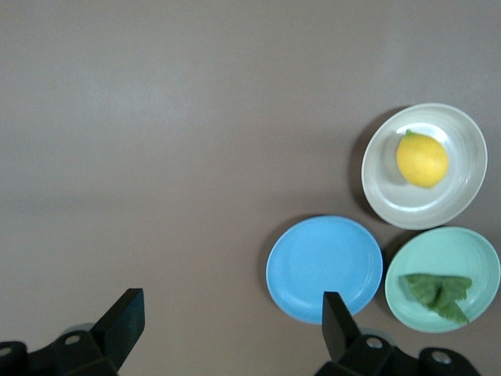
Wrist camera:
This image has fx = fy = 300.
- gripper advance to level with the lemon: 274 mm.
